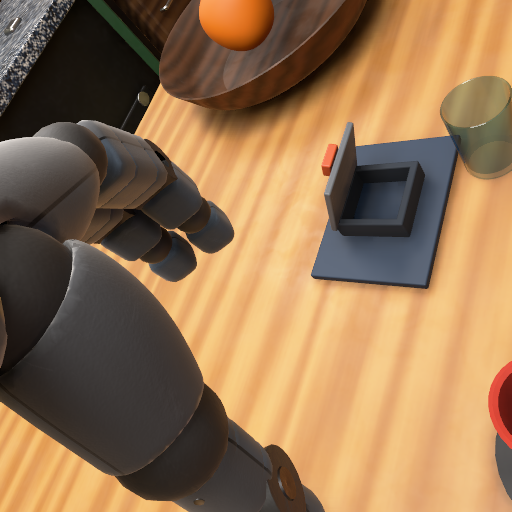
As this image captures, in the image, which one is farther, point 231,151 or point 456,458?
point 231,151

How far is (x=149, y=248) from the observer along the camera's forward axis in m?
0.167

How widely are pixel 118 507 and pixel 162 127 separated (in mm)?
651

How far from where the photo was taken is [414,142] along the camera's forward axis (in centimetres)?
53.6

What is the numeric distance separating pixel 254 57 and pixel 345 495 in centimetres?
70.0

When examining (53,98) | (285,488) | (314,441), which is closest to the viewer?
(285,488)

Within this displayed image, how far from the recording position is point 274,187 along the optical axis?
2.123 feet

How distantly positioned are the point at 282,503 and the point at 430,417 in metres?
0.344

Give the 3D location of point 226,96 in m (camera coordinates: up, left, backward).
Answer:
(0.228, 0.042, -0.674)

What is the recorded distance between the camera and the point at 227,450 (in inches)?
3.58

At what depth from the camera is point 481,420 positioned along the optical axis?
37.7cm

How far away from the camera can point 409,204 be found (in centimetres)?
47.4

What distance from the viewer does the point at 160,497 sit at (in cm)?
8.3

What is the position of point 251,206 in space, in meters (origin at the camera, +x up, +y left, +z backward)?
(0.069, 0.006, -0.655)

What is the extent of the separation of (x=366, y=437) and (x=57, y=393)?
1.315ft

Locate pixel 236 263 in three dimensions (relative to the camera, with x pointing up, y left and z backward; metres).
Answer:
(-0.010, 0.026, -0.618)

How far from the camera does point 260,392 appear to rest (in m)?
0.504

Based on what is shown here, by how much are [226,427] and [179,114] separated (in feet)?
2.856

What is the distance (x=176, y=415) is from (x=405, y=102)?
1.925ft

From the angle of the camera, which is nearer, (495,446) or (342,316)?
(495,446)

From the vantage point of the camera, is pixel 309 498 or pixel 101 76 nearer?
pixel 309 498

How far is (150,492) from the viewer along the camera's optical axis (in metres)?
0.082

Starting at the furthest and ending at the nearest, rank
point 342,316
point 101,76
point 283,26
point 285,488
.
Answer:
point 101,76
point 283,26
point 342,316
point 285,488
